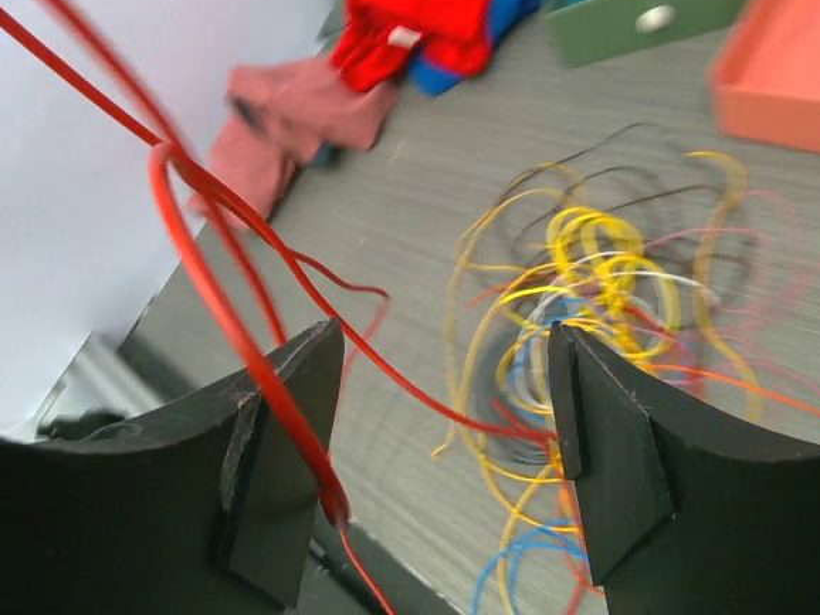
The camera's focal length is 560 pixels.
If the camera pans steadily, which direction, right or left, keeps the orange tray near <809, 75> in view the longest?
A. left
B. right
B
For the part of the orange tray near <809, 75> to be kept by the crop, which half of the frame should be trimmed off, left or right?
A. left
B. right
A
